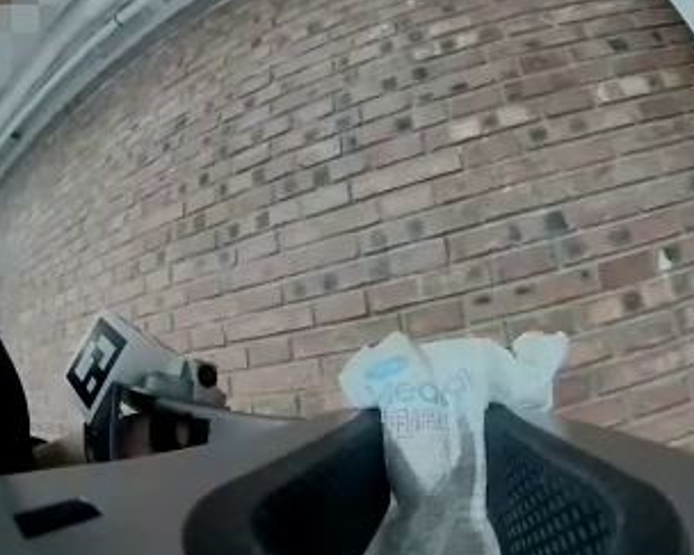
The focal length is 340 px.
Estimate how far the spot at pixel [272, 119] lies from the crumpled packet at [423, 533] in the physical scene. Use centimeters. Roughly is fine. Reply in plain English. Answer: The actual distance between the crumpled packet at [423, 533] and the spot at pixel [272, 119] is close to 92 cm.
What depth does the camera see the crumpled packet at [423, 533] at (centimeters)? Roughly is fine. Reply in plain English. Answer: The distance between the lens and the crumpled packet at [423, 533] is 11 cm.
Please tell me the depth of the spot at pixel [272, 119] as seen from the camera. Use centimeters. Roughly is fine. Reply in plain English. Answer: The distance from the camera to the spot at pixel [272, 119] is 86 cm.
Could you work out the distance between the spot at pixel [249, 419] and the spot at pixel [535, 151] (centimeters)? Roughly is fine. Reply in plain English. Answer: The segment joining the spot at pixel [249, 419] and the spot at pixel [535, 151] has a length of 64 cm.
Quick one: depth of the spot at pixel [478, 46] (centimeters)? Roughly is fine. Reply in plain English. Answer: From the lens, the spot at pixel [478, 46] is about 64 cm away.
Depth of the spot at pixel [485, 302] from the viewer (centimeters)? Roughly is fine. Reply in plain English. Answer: The spot at pixel [485, 302] is at a depth of 58 cm.
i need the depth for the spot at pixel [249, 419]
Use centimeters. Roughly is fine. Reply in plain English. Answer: The distance between the lens and the spot at pixel [249, 419] is 19 cm.
